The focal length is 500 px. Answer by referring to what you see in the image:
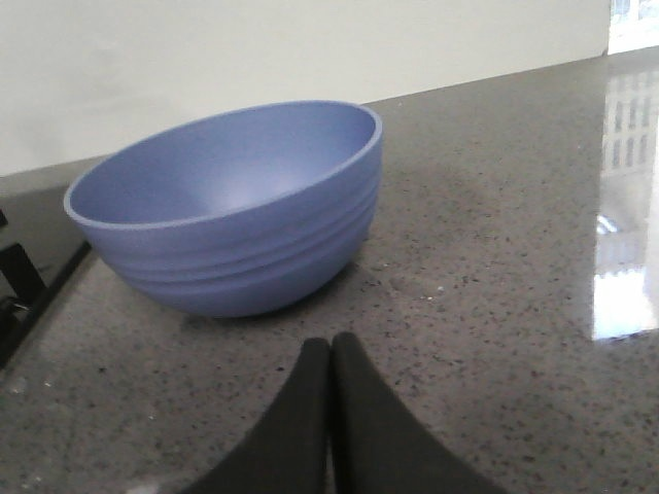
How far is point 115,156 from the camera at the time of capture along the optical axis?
0.274 m

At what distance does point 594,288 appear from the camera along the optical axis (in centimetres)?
21.6

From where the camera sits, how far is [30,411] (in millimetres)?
218

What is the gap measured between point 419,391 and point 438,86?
44.0cm

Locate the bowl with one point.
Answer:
[232, 211]

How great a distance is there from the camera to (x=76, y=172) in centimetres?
51.1

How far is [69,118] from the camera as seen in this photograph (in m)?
0.548

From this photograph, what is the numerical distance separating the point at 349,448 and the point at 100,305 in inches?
9.88

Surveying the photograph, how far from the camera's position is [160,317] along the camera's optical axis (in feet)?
0.857

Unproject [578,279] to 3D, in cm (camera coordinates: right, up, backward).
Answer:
(10.8, -1.9, -22.3)

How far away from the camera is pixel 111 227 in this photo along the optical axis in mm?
188

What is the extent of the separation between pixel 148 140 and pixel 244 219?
14.0cm

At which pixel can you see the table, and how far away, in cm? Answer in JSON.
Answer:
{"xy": [494, 268], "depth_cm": 24.2}

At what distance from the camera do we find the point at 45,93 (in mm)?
533

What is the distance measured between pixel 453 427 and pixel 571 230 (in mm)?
138

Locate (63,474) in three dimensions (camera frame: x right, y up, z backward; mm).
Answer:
(-98, -87, -185)

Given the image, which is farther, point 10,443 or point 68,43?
point 68,43

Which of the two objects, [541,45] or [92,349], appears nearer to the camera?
[92,349]

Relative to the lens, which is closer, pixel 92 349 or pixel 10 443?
pixel 10 443
